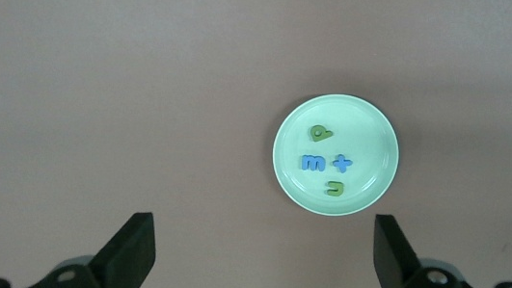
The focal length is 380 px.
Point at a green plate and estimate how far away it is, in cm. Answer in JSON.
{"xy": [336, 144], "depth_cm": 61.4}
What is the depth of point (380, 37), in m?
0.60
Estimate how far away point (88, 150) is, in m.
0.62
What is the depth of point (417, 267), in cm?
11.5
